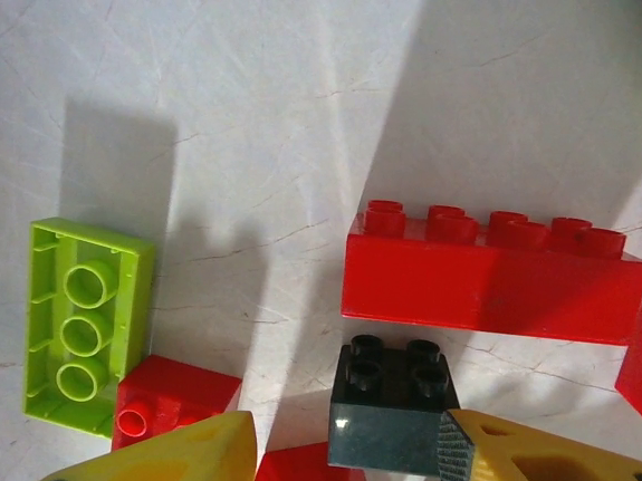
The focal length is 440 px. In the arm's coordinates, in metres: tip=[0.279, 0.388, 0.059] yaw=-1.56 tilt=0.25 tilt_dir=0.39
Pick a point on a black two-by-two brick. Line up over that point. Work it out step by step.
Black two-by-two brick: at (393, 407)
Going straight down, the gripper lands at: (352, 403)
Gap right in the picture ≈ 0.010 m
Gap up in the picture ≈ 0.000 m
Picture right, in the arm's axes = (cos(yaw), sin(yaw)) = (cos(-1.56), sin(-1.56)) = (0.011, -1.000)
Picture up, in the arm's axes = (-sin(yaw), cos(yaw)) = (1.000, 0.011)
Move = gap right × picture right + gap up × picture up = 0.010 × (0.011, -1.000) + 0.000 × (1.000, 0.011) = (0.000, -0.010) m
New position = tip + move = (0.279, 0.388) + (0.000, -0.010) = (0.279, 0.378) m
Distance to move = √(0.000² + (-0.010)²) = 0.010 m
Already lined up (within 0.02 m)? 0.010 < 0.02, so yes
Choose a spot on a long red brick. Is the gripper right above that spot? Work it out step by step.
Long red brick: at (491, 279)
Going straight down, the gripper lands at: (352, 403)
Gap right in the picture ≈ 0.030 m
Gap up in the picture ≈ 0.032 m
Picture right, in the arm's axes = (cos(yaw), sin(yaw)) = (cos(-1.56), sin(-1.56)) = (0.011, -1.000)
Picture up, in the arm's axes = (-sin(yaw), cos(yaw)) = (1.000, 0.011)
Move = gap right × picture right + gap up × picture up = 0.030 × (0.011, -1.000) + 0.032 × (1.000, 0.011) = (0.032, -0.030) m
New position = tip + move = (0.279, 0.388) + (0.032, -0.030) = (0.311, 0.358) m
Distance to move = √(0.032² + (-0.030)²) = 0.044 m
Lined up (within 0.02 m)? 0.044 ≥ 0.02, so no
